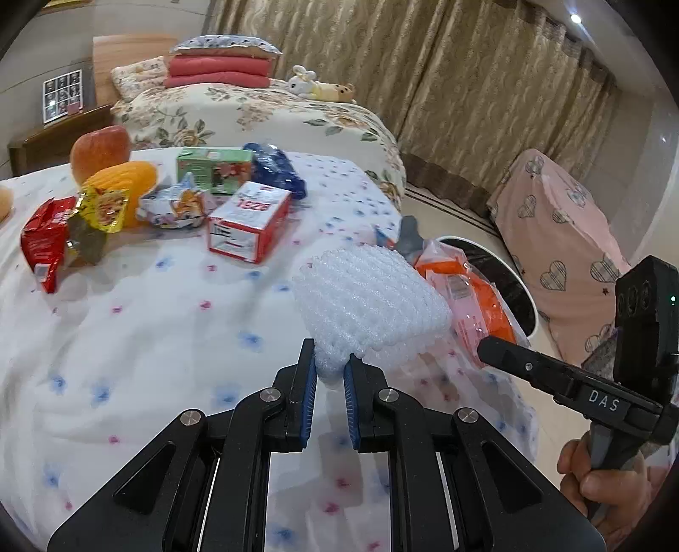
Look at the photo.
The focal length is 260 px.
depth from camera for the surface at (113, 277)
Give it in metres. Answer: 0.152 m
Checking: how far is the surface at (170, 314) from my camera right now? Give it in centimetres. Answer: 14.9 cm
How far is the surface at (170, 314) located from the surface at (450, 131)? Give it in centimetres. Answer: 216.6 cm
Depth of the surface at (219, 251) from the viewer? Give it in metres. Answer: 0.199 m
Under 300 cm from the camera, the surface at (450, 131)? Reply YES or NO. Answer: YES
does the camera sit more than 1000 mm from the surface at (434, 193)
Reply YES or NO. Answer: YES
